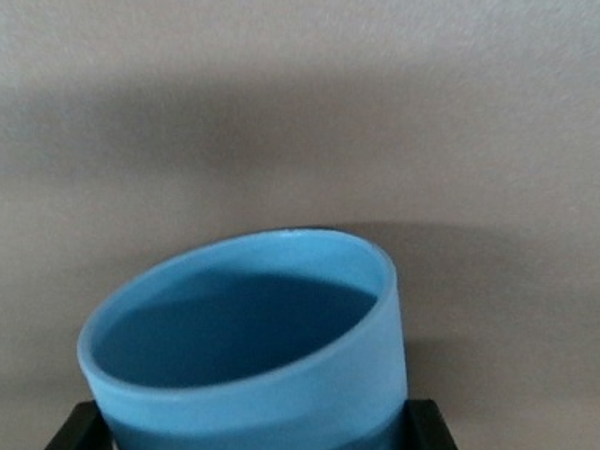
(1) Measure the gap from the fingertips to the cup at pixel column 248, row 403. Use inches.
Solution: 2.0
